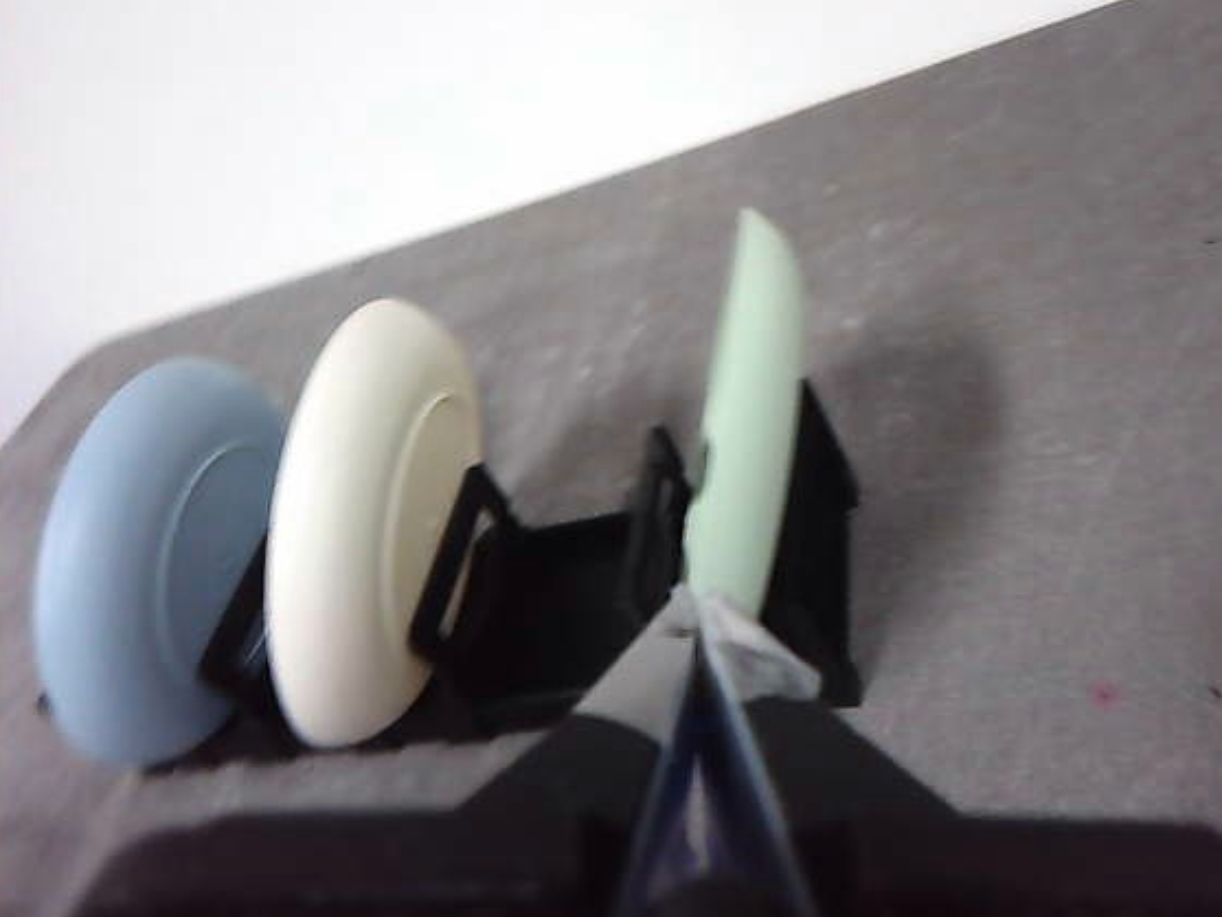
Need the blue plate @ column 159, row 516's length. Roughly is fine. Somewhere around 182 mm.
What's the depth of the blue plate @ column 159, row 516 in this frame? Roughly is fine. Approximately 422 mm.
